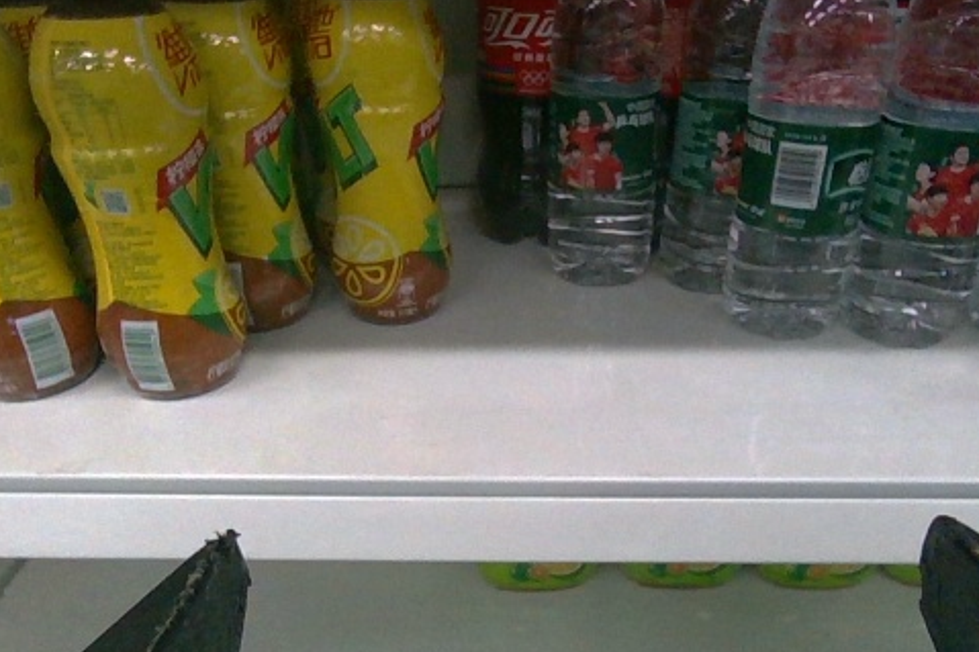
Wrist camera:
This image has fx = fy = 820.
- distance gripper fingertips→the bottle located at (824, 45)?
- 14.2in
